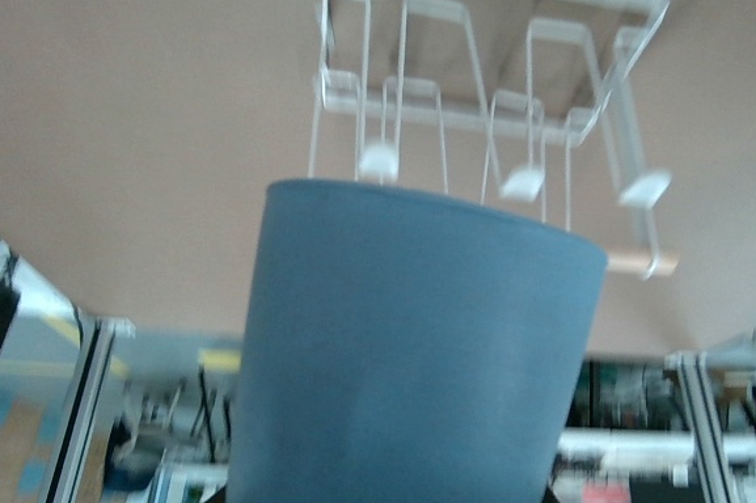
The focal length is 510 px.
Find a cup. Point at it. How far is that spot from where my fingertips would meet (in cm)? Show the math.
Where the fingertips would meet: pixel (391, 488), depth: about 16.4 cm
Cup: pixel (400, 397), depth: about 9.2 cm
Ahead = object depth - fingertip depth = 9.2 - 16.4 = -7.2 cm
Right of the fingertips: about 0.6 cm
Down from the fingertips: about -4.4 cm
Total distance = sqrt(ahead^2 + right^2 + down^2) = sqrt((-7.2)^2 + 0.6^2 + (-4.4)^2) = 8.5 cm
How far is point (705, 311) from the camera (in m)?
0.84
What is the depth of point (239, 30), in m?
0.37
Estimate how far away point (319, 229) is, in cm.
9.2
